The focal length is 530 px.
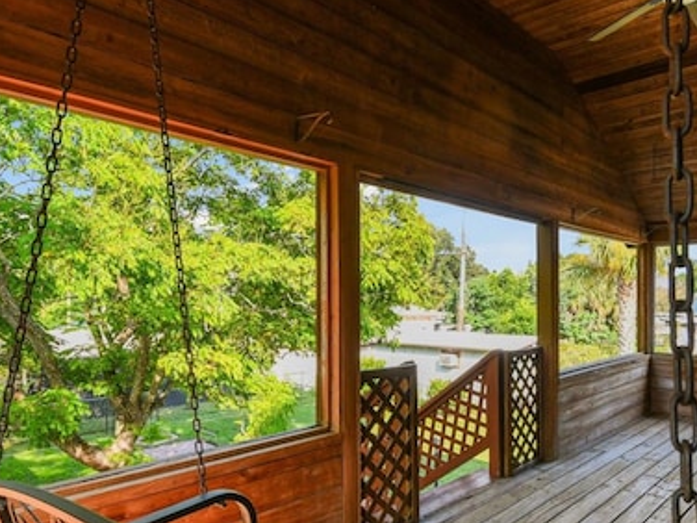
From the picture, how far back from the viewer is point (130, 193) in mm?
3020

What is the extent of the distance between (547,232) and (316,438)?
2.78 meters

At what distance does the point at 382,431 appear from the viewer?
10.1 ft

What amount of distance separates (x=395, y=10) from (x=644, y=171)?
353 centimetres

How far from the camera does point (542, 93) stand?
4.38m

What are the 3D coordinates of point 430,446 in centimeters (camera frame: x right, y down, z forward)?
(65, 144, 396)

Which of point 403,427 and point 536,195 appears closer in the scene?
point 403,427

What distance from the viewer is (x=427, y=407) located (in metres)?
3.90

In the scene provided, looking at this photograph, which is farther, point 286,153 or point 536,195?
point 536,195

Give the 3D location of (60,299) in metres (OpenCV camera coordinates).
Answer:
(-1.35, 0.19, 2.76)

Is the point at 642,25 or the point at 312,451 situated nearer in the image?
the point at 312,451

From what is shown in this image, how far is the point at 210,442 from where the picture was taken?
272cm

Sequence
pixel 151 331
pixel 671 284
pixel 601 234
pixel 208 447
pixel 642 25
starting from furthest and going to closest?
pixel 601 234 > pixel 642 25 > pixel 151 331 > pixel 208 447 > pixel 671 284

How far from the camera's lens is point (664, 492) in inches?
135

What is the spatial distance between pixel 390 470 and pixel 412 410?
14.9 inches

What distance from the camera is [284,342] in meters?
3.25

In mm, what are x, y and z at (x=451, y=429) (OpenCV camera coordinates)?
(829, 1339, 4045)

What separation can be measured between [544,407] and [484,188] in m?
2.00

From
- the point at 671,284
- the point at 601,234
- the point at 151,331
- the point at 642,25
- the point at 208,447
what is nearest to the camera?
the point at 671,284

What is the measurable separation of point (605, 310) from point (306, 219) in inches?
221

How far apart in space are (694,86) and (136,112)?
4533 millimetres

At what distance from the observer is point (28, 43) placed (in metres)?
2.07

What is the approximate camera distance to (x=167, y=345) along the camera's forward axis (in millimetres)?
3057
